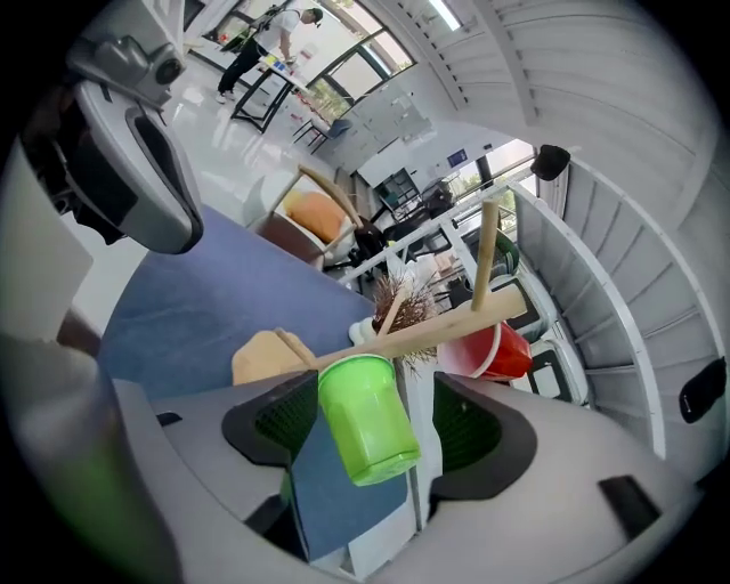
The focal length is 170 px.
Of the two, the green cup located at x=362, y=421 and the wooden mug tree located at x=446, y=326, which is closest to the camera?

The green cup.

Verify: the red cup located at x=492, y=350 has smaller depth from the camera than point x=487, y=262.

No.

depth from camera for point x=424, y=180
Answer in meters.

3.396 metres.

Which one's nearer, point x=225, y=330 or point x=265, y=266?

Point x=225, y=330.

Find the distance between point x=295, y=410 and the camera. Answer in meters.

0.065 metres.

